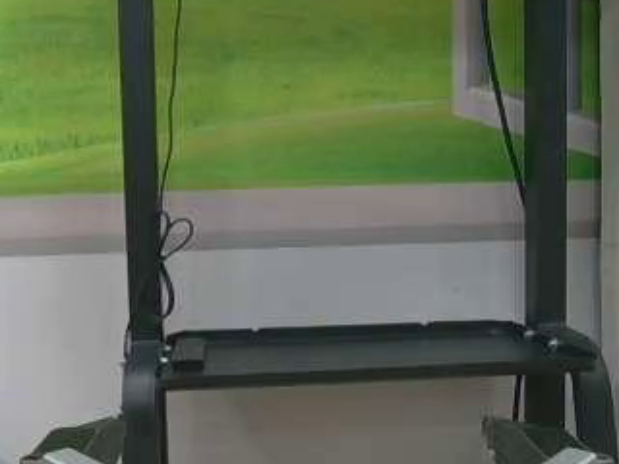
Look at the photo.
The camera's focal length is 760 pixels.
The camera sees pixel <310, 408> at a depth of 110.6 cm.
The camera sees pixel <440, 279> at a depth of 111.5 cm.
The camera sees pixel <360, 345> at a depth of 93.0 cm.
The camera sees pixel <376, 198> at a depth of 109.8 cm.
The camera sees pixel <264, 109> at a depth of 107.5 cm.
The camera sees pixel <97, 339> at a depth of 107.1 cm.
